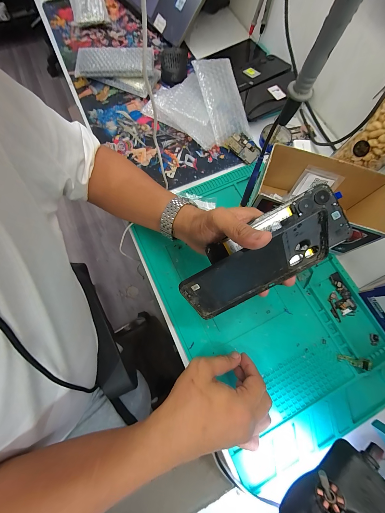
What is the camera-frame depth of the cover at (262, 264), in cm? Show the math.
Opposite edges: (188, 302), (327, 232)
Real span across the view ≈ 17.8 cm
Span in the image = √((327 − 188)² + (302 − 232)²) = 156 px
Focal length ≈ 210 px
Distance from the camera = focal length × real span ÷ span in the image = 210 × 17.8 ÷ 156 = 24.0 cm
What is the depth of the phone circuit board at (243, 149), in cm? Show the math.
Opposite edges: (230, 136), (256, 159)
Real span across the view ≈ 7.0 cm
Span in the image = √((256 − 230)² + (159 − 136)²) = 35 px
Distance from the camera = focal length × real span ÷ span in the image = 210 × 7.0 ÷ 35 = 42.0 cm
